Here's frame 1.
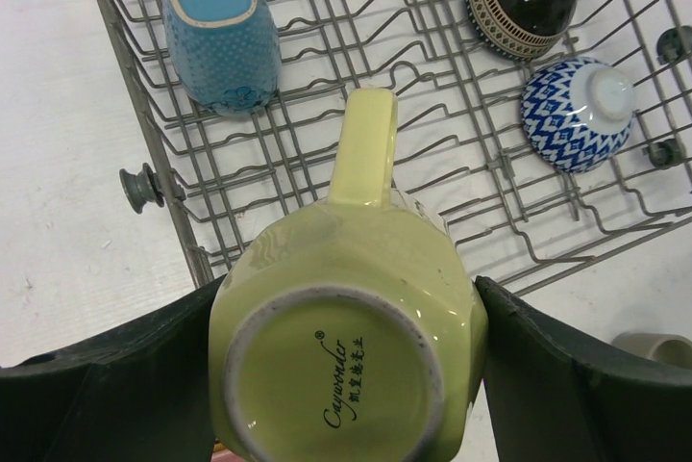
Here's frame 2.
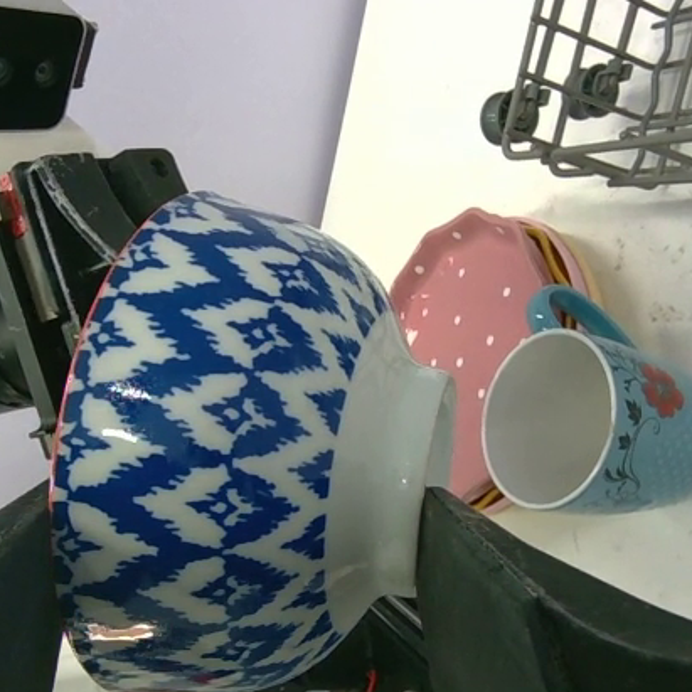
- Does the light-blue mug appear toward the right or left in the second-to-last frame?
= left
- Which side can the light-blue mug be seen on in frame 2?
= right
